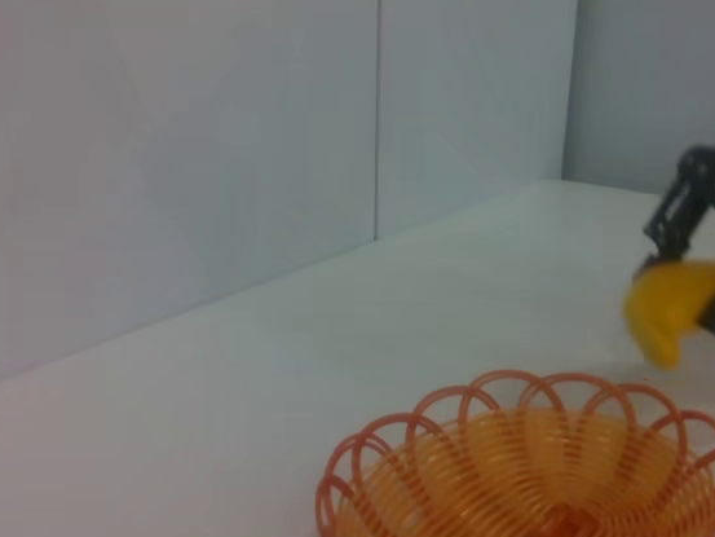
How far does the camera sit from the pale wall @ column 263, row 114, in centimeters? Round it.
about 54 cm
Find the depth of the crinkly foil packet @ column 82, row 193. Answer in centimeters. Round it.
not in the image
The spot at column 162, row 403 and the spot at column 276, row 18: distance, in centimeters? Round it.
about 26 cm
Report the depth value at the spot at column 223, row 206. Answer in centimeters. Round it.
about 53 cm
